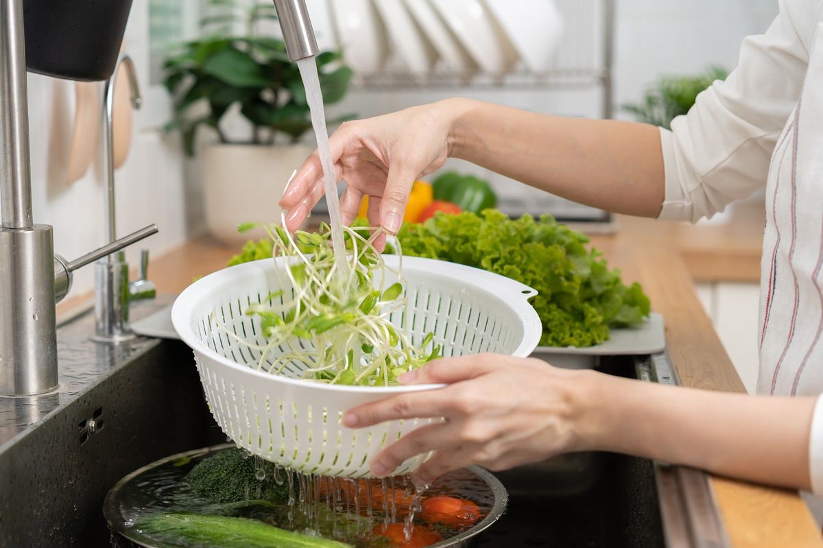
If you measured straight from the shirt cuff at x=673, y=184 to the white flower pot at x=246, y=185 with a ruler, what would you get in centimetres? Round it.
56
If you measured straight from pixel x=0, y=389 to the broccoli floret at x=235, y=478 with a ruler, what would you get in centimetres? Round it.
16
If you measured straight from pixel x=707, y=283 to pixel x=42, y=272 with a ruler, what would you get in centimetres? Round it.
84
